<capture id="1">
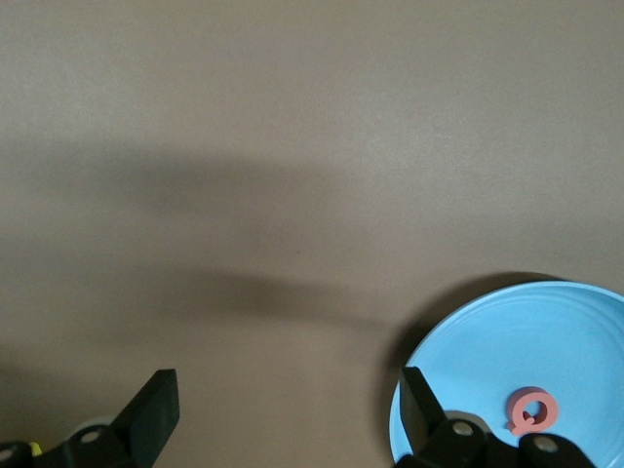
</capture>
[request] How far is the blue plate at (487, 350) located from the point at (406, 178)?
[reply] 132 mm.
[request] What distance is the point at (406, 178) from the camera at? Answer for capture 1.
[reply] 244 mm.
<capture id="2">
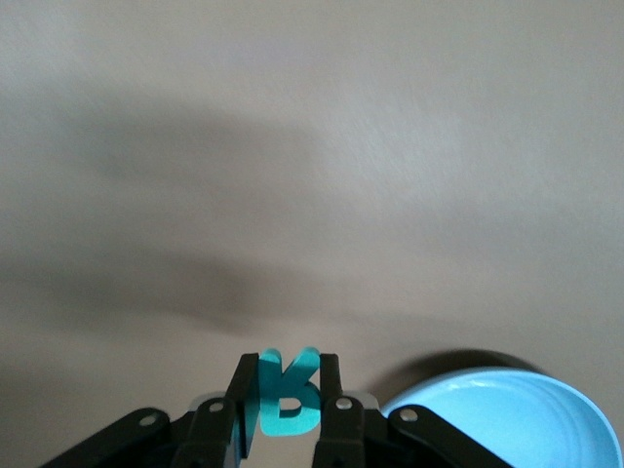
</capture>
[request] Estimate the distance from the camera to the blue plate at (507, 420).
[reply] 260 mm.
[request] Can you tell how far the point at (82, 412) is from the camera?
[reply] 241 mm.
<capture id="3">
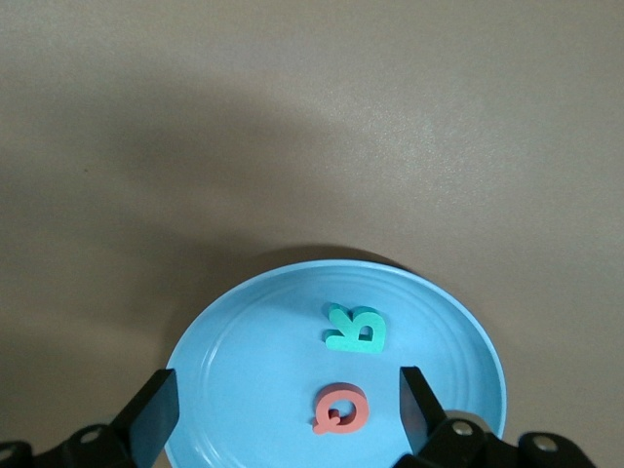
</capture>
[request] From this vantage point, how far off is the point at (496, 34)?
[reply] 186 mm.
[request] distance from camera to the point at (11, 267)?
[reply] 211 mm.
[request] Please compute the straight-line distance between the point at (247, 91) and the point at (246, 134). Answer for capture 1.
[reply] 26 mm.
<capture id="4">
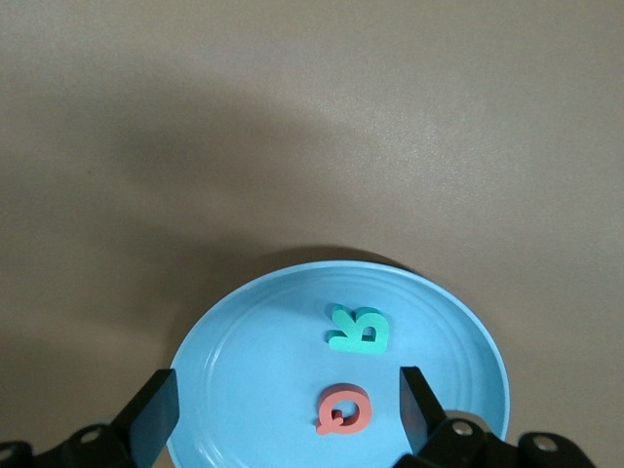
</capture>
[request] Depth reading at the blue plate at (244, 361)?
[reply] 222 mm.
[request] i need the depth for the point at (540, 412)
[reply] 240 mm.
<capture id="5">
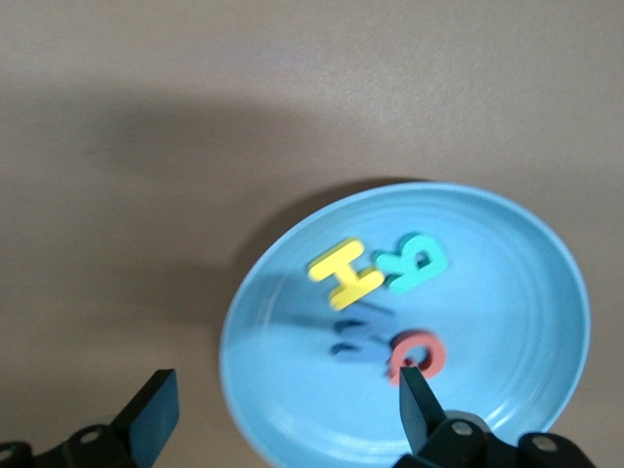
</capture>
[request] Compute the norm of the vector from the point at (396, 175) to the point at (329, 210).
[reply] 47 mm.
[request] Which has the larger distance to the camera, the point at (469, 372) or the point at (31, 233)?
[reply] The point at (469, 372).
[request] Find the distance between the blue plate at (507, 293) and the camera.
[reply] 211 mm.
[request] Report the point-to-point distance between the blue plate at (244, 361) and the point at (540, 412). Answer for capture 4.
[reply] 192 mm.
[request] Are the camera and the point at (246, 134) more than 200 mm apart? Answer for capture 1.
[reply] Yes.
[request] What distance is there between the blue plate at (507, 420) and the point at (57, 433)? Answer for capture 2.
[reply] 302 mm.
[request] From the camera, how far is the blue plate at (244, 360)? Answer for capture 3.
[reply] 222 mm.
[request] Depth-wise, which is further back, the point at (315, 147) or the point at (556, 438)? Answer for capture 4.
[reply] The point at (315, 147).
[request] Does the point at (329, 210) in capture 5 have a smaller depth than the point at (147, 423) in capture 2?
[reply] No.
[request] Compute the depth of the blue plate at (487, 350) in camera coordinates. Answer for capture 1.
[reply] 259 mm.
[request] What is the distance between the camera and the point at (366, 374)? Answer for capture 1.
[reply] 268 mm.
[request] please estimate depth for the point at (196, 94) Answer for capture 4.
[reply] 191 mm.
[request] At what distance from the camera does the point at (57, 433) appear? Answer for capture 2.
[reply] 243 mm.
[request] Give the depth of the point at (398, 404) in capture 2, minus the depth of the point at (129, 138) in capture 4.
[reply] 35 mm.
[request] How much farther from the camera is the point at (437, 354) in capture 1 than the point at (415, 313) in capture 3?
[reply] 42 mm.
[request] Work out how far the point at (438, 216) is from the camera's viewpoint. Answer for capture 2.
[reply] 229 mm.
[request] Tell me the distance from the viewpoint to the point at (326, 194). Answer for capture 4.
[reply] 205 mm.
